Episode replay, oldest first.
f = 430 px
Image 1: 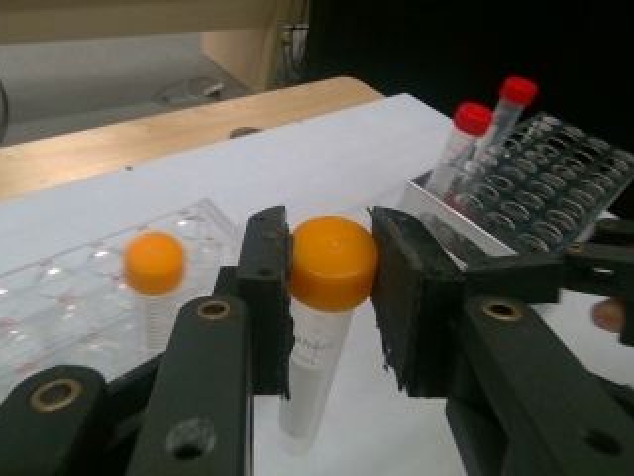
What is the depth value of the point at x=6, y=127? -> It's 1450 millimeters away.
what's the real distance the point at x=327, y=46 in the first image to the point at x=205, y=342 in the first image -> 1554 millimeters
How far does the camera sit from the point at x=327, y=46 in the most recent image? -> It's roughly 1466 millimeters from the lens.
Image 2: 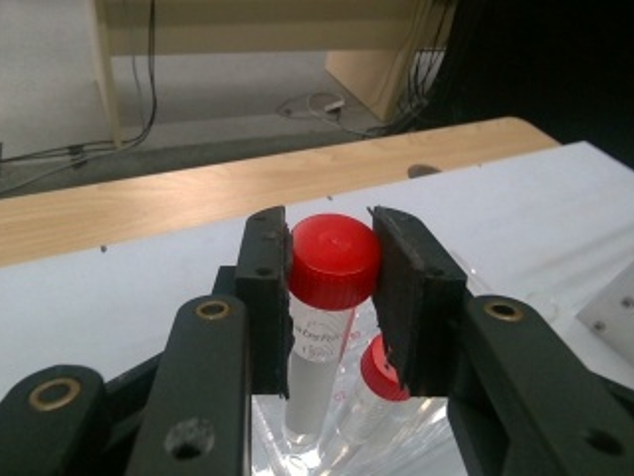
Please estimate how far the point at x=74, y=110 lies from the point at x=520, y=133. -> It's about 1661 millimeters.
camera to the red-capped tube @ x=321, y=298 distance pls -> Roughly 100 millimeters from the viewpoint.
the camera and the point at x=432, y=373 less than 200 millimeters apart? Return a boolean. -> True
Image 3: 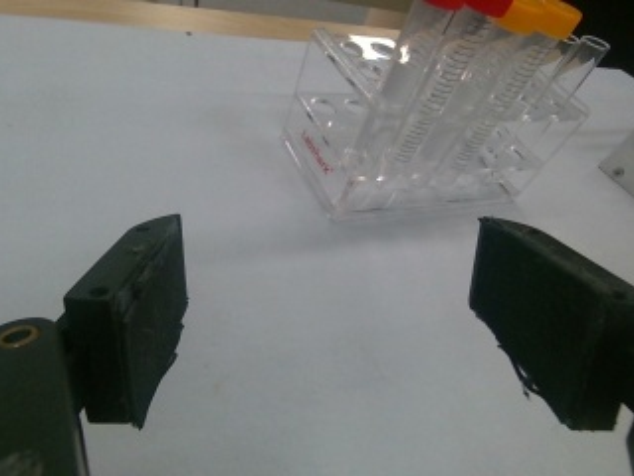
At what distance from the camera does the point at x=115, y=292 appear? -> Approximately 64 millimeters.
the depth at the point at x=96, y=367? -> Roughly 66 millimeters from the viewpoint.
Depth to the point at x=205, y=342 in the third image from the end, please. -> Close to 63 millimeters.
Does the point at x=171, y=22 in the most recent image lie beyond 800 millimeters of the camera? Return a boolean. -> False
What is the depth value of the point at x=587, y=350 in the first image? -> The depth is 329 millimeters.
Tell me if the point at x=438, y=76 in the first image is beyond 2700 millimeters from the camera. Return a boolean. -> False
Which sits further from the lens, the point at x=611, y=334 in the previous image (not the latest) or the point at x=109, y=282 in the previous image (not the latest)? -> The more distant is the point at x=611, y=334 in the previous image (not the latest).
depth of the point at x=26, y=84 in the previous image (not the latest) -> 1716 millimeters from the camera.
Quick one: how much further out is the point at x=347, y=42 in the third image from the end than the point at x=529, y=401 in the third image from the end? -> The gap is 1338 millimeters.
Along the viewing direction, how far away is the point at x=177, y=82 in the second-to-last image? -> 1973 millimeters, roughly.
